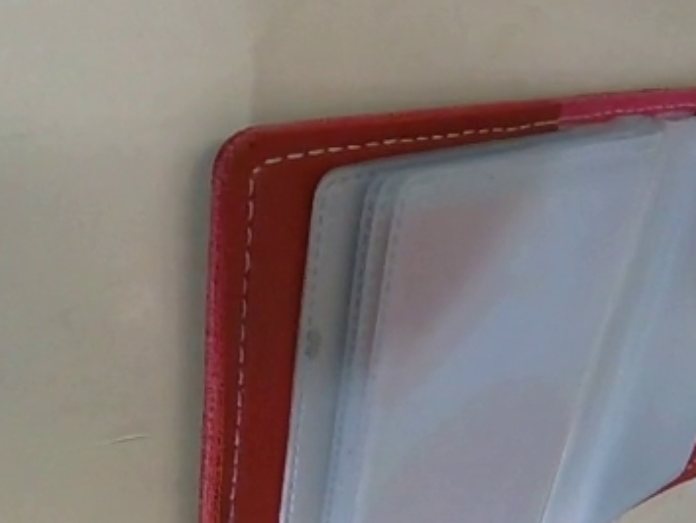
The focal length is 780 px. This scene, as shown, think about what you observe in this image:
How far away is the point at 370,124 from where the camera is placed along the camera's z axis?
3.68 inches

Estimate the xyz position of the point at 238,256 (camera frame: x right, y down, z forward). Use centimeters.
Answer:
(-1.2, 0.0, 8.5)

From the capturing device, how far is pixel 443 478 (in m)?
0.121

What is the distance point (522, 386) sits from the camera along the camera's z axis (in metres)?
0.126

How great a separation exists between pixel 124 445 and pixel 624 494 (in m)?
0.133

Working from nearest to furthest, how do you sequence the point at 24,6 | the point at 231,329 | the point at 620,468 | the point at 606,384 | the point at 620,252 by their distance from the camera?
the point at 24,6 → the point at 231,329 → the point at 620,252 → the point at 606,384 → the point at 620,468

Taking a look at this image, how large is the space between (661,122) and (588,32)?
0.023 meters

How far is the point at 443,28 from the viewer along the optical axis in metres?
0.100

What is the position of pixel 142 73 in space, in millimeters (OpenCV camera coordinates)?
(-20, -18, 76)

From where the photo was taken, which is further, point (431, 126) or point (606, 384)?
point (606, 384)

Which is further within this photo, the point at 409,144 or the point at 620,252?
the point at 620,252

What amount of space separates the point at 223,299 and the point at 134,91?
2.4 cm

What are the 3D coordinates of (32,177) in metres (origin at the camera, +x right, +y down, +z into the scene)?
(-0.030, -0.008, 0.072)

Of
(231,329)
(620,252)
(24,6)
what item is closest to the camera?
(24,6)

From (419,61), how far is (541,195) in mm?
25

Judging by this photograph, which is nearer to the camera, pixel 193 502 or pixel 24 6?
pixel 24 6

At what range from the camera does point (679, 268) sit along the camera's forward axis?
15.2 centimetres

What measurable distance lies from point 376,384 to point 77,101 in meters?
0.052

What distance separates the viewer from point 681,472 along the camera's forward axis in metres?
0.204

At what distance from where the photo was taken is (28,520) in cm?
8.5

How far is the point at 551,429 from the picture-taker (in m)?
0.139

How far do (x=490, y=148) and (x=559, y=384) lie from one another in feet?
0.160

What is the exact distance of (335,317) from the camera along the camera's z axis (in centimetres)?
9.6
